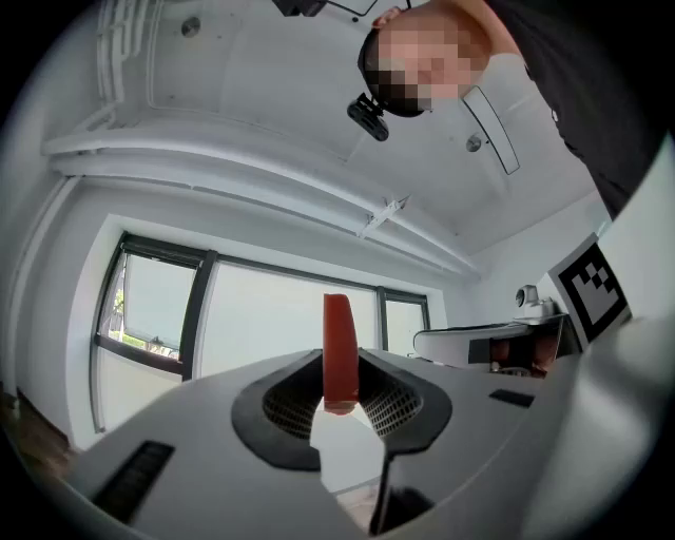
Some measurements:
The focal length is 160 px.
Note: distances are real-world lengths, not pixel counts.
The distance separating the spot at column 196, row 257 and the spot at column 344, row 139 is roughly 1.8 m.
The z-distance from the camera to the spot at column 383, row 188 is 1.9 m.
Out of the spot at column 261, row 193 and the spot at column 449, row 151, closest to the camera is the spot at column 261, row 193.
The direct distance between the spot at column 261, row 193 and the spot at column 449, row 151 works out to 2.1 m.
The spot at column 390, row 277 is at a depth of 1.5 m.
